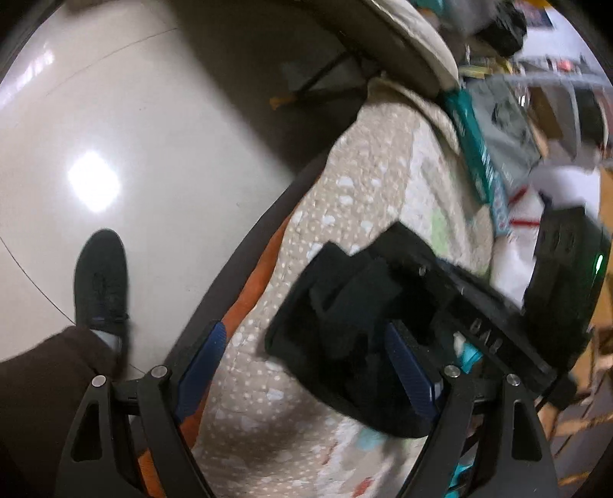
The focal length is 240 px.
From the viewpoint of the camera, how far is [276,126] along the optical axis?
56.0 centimetres

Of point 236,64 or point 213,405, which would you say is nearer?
point 213,405

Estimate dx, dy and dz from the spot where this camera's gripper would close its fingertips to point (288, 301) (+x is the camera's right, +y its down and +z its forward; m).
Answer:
(-0.012, -0.003, 0.037)

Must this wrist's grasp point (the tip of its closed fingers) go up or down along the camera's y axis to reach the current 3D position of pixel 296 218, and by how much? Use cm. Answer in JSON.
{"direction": "up", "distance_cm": 7.1}

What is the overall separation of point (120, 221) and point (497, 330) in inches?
18.77

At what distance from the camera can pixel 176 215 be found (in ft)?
1.27

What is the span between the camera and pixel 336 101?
76.6 cm

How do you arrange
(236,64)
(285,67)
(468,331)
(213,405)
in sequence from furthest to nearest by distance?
(285,67) → (236,64) → (213,405) → (468,331)

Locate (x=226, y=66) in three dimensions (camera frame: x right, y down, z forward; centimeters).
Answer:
(-20.9, -50.4, 44.4)

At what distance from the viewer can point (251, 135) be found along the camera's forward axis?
507 millimetres

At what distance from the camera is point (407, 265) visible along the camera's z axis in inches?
5.83

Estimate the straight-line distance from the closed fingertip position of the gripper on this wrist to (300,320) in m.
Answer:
0.04

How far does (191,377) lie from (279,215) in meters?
0.38

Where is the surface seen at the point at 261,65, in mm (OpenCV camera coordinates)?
(-132, -572, 520)

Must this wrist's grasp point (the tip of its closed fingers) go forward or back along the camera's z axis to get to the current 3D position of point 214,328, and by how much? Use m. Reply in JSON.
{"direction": "back", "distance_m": 0.031}

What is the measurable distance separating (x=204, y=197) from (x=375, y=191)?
0.34 metres

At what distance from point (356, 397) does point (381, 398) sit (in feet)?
0.07

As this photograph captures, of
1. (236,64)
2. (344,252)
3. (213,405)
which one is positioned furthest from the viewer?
(236,64)

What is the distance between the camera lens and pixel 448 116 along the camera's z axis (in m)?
0.39

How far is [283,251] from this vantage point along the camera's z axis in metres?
0.19

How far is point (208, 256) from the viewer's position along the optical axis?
0.43 m

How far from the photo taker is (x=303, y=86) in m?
0.49

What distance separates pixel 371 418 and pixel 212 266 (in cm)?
38.7

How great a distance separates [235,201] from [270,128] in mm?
237

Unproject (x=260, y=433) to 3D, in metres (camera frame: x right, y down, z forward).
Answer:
(-0.032, 0.125, 0.131)

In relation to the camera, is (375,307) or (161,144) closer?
(375,307)

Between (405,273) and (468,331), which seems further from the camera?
(405,273)
